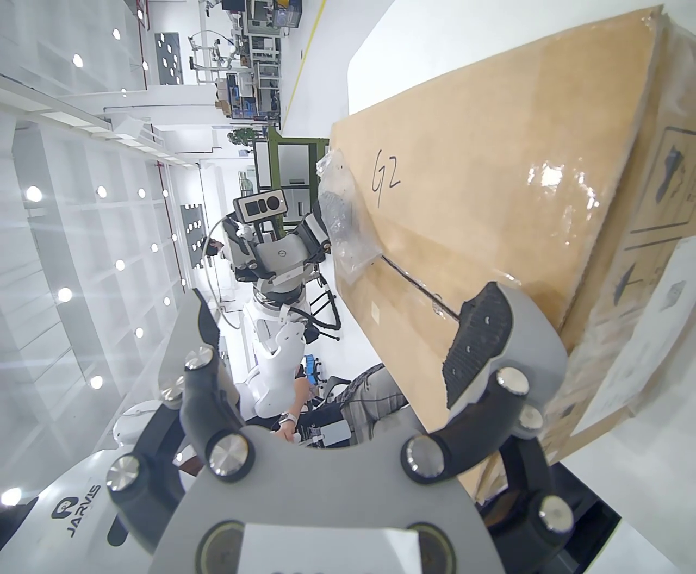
> Please give distance of pixel (524, 334) from pixel (546, 186).
A: 56 millimetres
B: 35 millimetres
A
> Depth check: which is nearer the camera, pixel (612, 168) or pixel (158, 314)?
A: pixel (612, 168)
B: pixel (158, 314)
A
> Pixel (524, 334) vs pixel (104, 223): is the first one farther from the camera?
A: No
B: Yes
A
> Depth estimate for pixel (546, 186), please.
A: 51 millimetres
B: 29 millimetres
C: 89 millimetres
C
> 400 millimetres — is pixel (593, 458) closer than that to the camera?
A: Yes
B: No
A
